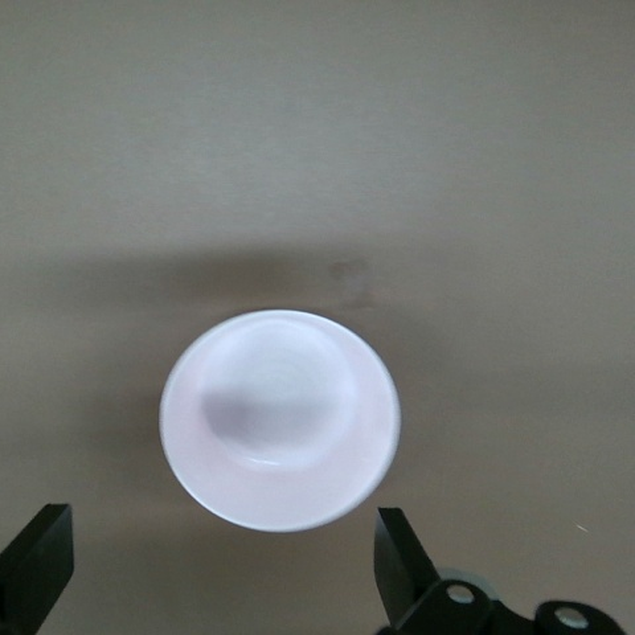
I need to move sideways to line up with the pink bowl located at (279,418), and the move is 23mm to the right.
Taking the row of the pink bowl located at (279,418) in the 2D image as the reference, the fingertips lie below it.
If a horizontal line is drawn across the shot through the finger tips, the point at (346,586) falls below it.
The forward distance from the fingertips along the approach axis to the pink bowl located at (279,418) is 148mm.
